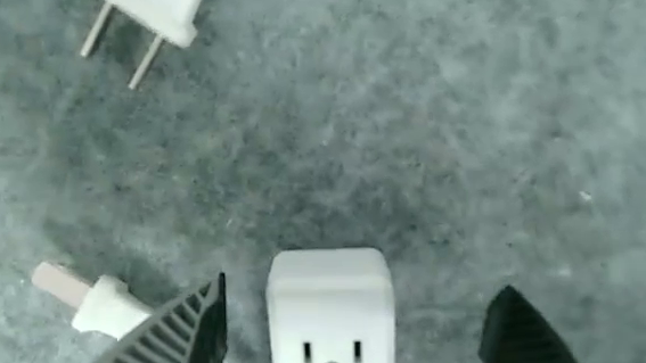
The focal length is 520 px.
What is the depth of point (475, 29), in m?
0.111
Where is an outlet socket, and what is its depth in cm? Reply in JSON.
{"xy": [329, 347], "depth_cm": 11.5}
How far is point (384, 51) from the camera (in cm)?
11.4
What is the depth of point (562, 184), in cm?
12.1
